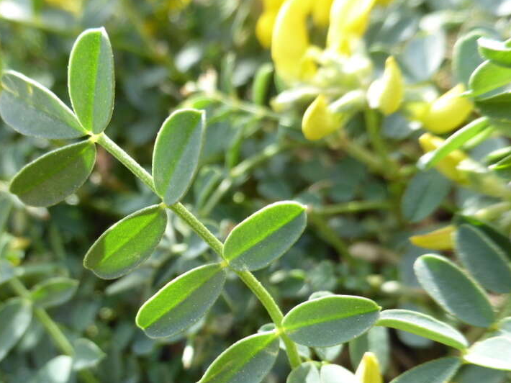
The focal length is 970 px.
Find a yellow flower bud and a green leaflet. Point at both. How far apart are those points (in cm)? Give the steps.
Yellow flower bud: at (371, 377), depth ≈ 11.4 cm
Green leaflet: at (92, 79), depth ≈ 11.0 cm
Difference across the image ≈ 4.7 cm
Depth difference = 11.4 − 11.0 = 0.4 cm
Distance = √(difference across the image² + depth difference²) = √(4.7² + 0.4²) = 4.7 cm
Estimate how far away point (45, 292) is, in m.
0.142
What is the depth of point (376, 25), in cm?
15.2
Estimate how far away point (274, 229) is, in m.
0.109
